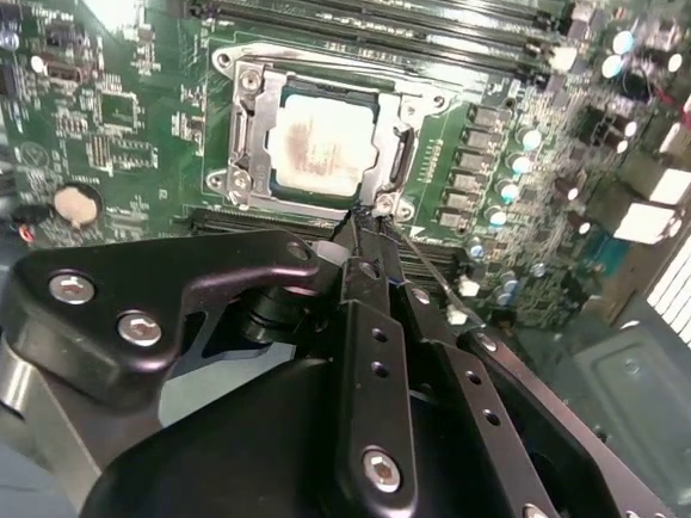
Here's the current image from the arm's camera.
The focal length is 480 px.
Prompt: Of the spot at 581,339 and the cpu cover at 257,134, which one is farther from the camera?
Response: Between the cpu cover at 257,134 and the spot at 581,339, the one lying at greater depth is the spot at 581,339.

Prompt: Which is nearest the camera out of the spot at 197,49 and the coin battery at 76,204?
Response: Of the spot at 197,49 and the coin battery at 76,204, the camera is closer to the spot at 197,49.

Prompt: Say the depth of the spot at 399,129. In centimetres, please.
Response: The camera sees the spot at 399,129 at a depth of 21.4 cm.

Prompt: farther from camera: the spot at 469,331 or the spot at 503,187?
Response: Of the spot at 469,331 and the spot at 503,187, the one sitting further away is the spot at 503,187.

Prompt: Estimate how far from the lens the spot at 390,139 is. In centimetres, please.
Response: Looking through the camera, the spot at 390,139 is about 21.1 cm away.

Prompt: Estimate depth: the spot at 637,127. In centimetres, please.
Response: From where the picture was taken, the spot at 637,127 is about 21.9 cm away.

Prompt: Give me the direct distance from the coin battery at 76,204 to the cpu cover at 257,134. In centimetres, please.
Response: The Euclidean distance from the coin battery at 76,204 to the cpu cover at 257,134 measures 9.6 cm.

